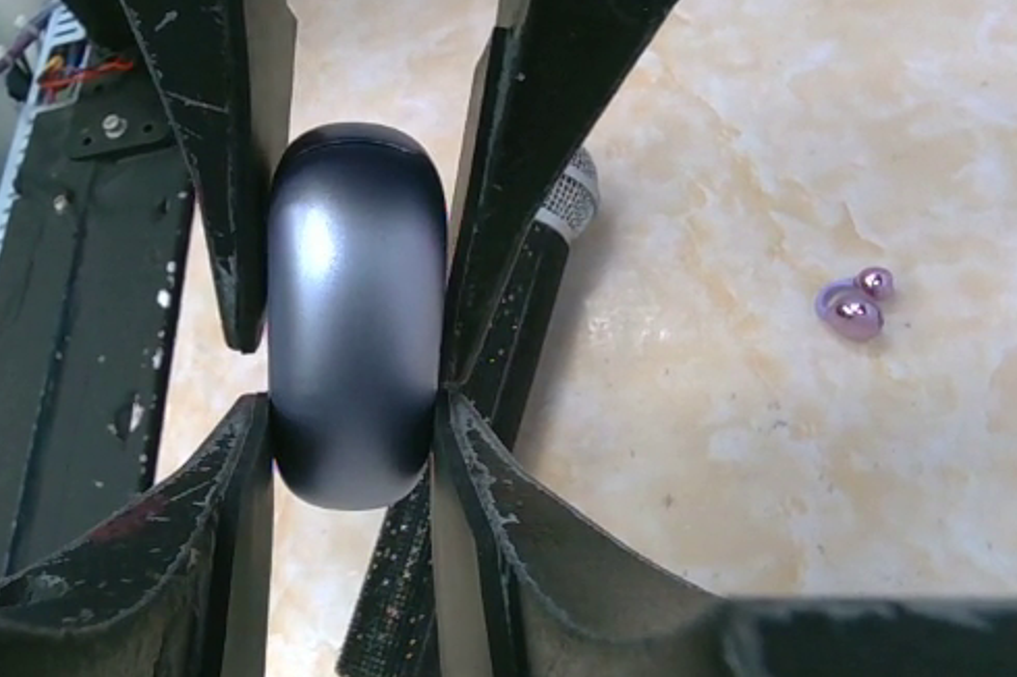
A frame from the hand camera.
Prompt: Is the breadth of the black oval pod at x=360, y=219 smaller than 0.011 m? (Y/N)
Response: N

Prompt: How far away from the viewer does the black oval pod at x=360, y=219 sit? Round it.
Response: around 0.13 m

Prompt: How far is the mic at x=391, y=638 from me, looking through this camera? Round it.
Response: around 0.31 m

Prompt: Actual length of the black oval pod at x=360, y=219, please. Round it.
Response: around 0.06 m

